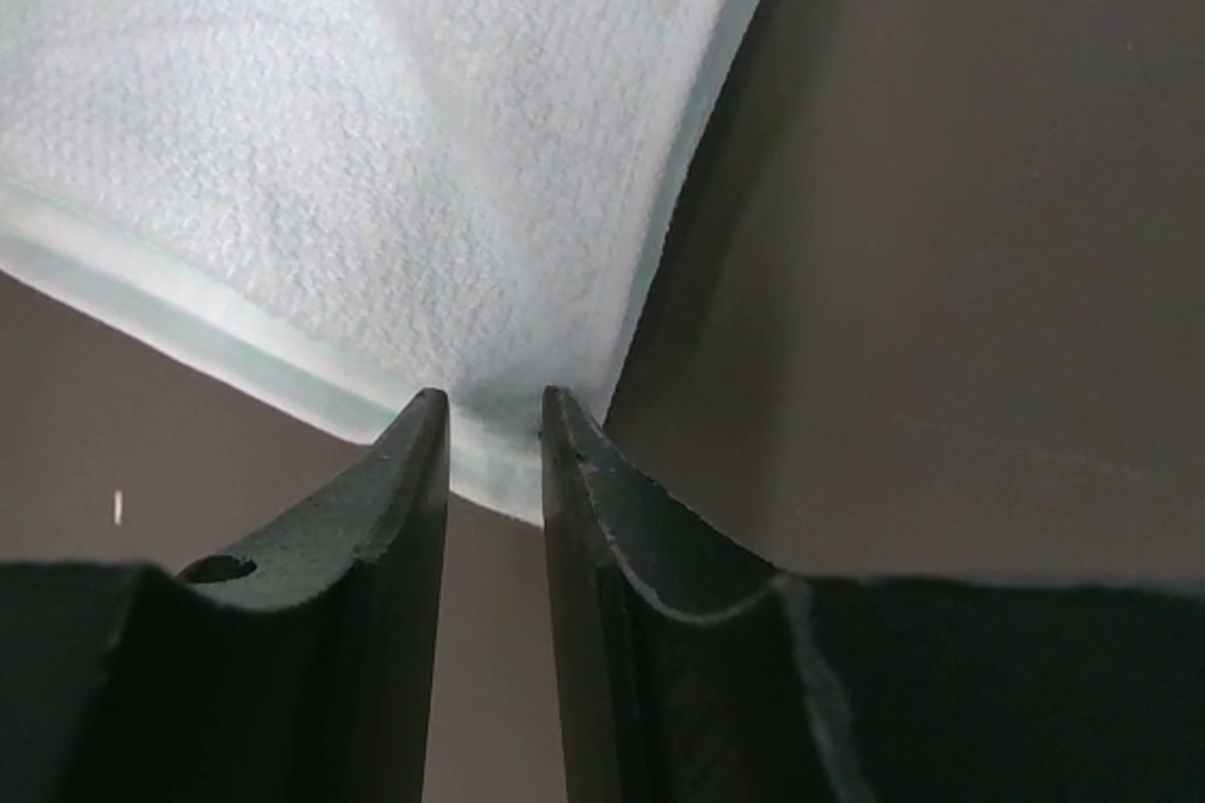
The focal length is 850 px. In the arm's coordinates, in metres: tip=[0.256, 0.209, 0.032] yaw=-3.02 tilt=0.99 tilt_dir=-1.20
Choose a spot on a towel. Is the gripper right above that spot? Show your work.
Towel: at (313, 72)
Going straight down, the gripper lands at: (520, 404)
Offset right in the picture: about -0.043 m
Offset up in the picture: about 0.067 m
Picture right, in the arm's axes = (cos(yaw), sin(yaw)) = (cos(-3.02), sin(-3.02)) = (-0.993, -0.121)
Picture up, in the arm's axes = (-sin(yaw), cos(yaw)) = (0.121, -0.993)
Move = offset right * picture right + offset up * picture up = -0.043 * (-0.993, -0.121) + 0.067 * (0.121, -0.993) = (0.051, -0.061) m
Target = tip + move = (0.256, 0.209) + (0.051, -0.061) = (0.307, 0.148) m
Length of the move = sqrt(0.051^2 + (-0.061)^2) = 0.080 m
Lined up (within 0.02 m)? 0.080 >= 0.02, so no
